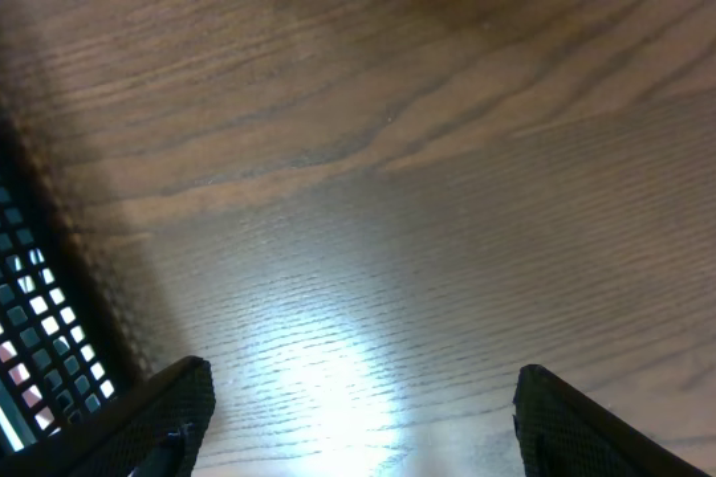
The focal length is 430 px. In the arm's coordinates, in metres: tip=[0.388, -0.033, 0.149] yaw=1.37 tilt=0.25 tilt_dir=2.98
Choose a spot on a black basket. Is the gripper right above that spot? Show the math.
Black basket: at (24, 310)
Where the gripper would land: (364, 248)
Gap right in the picture ~ -0.172 m
Gap up in the picture ~ -0.025 m
Picture right, in the arm's axes = (cos(yaw), sin(yaw)) = (cos(1.37), sin(1.37)) = (0.199, 0.980)
Picture up, in the arm's axes = (-sin(yaw), cos(yaw)) = (-0.980, 0.199)
Move = gap right * picture right + gap up * picture up = -0.172 * (0.199, 0.980) + (-0.025) * (-0.980, 0.199) = (-0.010, -0.174) m
Goal = tip + move = (0.388, -0.033) + (-0.010, -0.174) = (0.378, -0.207) m
Distance to move = sqrt((-0.010)**2 + (-0.174)**2) = 0.174 m
Lined up (within 0.02 m)? 0.174 >= 0.02, so no
